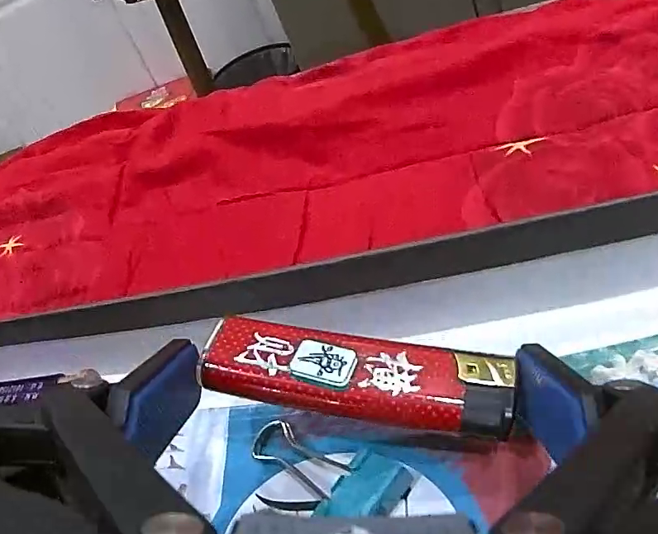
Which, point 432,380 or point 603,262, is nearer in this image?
point 432,380

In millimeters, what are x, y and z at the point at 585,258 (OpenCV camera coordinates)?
(75, -1, 170)

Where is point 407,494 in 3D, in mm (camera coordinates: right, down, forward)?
(21, 63, 161)

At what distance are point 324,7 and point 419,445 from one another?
114.5cm

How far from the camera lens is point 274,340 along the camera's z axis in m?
0.144

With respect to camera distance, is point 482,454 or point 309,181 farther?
point 309,181

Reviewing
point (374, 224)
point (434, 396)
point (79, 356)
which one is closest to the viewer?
point (434, 396)

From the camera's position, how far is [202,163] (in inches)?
12.21

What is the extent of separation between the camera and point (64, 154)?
0.367m

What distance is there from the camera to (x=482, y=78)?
0.284 m

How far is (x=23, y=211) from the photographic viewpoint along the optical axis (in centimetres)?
34.8

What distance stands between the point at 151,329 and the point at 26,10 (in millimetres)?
1657

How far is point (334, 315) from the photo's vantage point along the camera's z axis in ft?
0.634

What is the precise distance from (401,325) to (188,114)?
22.2cm

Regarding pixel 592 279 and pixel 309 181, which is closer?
pixel 592 279

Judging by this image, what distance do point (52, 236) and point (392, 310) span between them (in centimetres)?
22.4

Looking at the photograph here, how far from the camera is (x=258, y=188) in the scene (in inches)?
11.39

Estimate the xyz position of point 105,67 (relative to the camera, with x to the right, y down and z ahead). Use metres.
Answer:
(-0.650, -0.562, 1.627)

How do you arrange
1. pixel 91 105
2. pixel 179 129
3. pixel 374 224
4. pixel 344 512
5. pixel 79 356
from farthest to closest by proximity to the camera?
pixel 91 105 > pixel 179 129 > pixel 374 224 > pixel 79 356 > pixel 344 512

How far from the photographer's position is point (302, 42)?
122.5cm

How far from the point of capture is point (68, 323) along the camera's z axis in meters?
0.216

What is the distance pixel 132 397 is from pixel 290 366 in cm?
4.4

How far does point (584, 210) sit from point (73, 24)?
1.698 metres
